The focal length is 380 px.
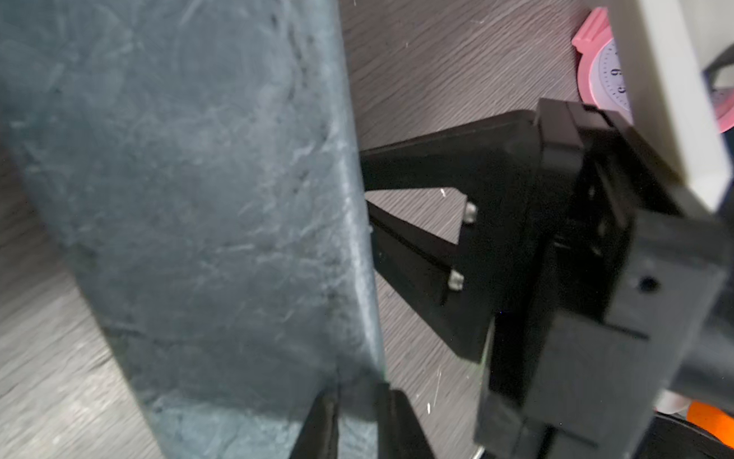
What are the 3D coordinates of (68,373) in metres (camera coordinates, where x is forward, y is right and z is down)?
(0.111, -0.089, 0.040)

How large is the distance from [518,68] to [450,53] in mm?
71

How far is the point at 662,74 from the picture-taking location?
0.076 m

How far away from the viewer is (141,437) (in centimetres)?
13.1

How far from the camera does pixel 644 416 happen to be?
7.1 centimetres

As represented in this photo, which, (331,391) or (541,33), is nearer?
(331,391)

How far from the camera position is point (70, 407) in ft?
0.373

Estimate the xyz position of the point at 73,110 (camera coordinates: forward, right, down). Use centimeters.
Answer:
(5.7, -4.7, -1.8)

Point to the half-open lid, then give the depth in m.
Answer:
(155, 111), 0.059 m

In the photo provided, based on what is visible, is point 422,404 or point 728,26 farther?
point 422,404

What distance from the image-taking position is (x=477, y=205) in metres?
0.096

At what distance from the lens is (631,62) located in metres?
0.087

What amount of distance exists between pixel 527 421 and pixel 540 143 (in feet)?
0.187

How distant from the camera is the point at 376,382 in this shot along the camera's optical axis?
3.55 inches

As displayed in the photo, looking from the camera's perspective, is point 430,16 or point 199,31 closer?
point 199,31

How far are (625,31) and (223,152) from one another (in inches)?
3.56

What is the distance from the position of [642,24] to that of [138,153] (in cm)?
9.9

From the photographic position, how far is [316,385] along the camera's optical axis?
0.289 feet
